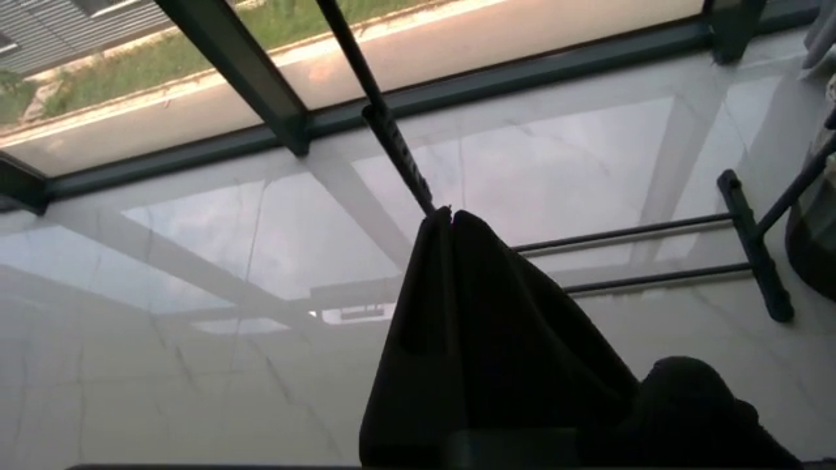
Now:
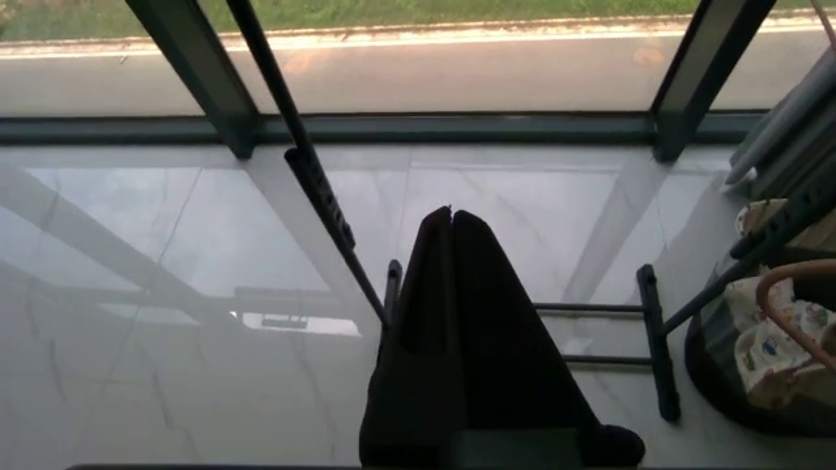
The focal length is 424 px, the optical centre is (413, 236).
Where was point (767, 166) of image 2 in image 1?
out of view
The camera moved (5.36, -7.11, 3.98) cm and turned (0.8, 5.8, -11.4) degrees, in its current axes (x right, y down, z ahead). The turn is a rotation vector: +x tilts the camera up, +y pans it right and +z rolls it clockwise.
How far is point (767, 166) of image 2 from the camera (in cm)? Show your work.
Same point in image 1: out of view, so can't triangulate
Depth by eye ≈ 95.4 cm
